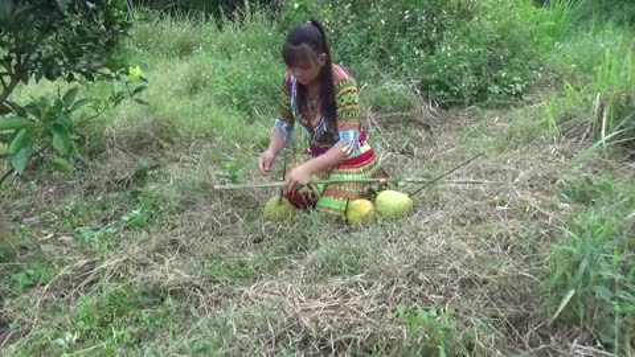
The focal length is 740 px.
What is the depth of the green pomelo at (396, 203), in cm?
296.7
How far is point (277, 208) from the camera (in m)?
3.084
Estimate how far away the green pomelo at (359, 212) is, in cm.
296.1
